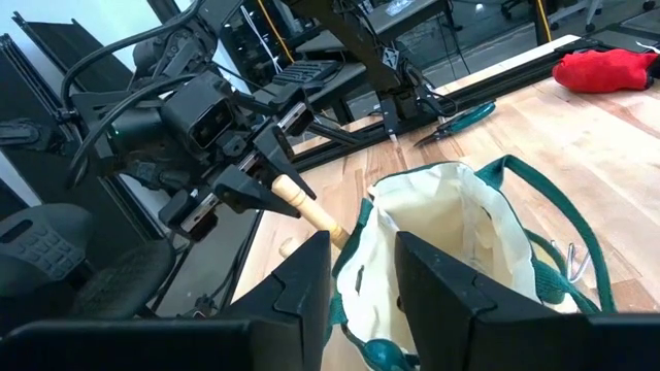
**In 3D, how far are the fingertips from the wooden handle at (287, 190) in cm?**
18 centimeters

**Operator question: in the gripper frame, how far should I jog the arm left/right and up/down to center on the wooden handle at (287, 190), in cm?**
left 5 centimeters, down 5 centimeters

